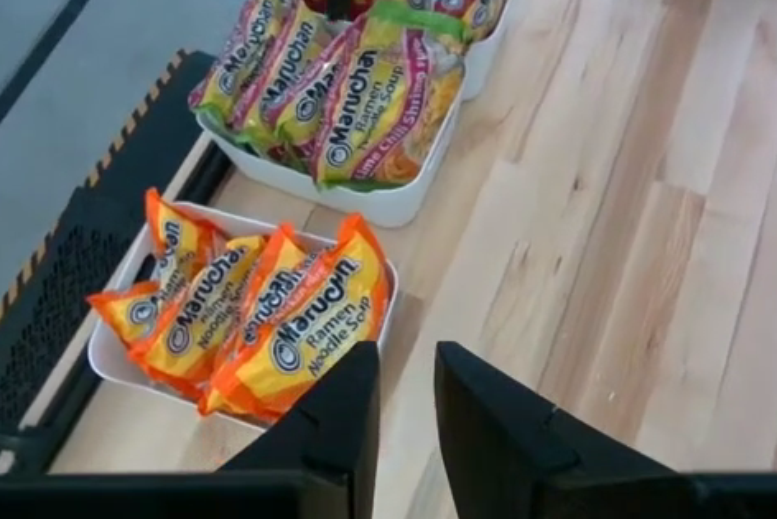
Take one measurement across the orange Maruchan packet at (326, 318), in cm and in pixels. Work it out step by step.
True size ≈ 12.9 cm
Edges: (247, 411), (383, 253)
Size in the image = sqrt((383 - 247)^2 + (411 - 253)^2) = 208 px
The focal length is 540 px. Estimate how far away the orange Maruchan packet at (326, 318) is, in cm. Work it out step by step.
Distance = focal length * true size / size in the image = 540 * 12.9 / 208 = 33.5 cm
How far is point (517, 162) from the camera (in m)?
0.479
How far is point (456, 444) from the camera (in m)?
0.088
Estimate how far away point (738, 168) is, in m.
0.451
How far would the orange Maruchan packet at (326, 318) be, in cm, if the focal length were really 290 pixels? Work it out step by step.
Distance = focal length * true size / size in the image = 290 * 12.9 / 208 = 18.0 cm
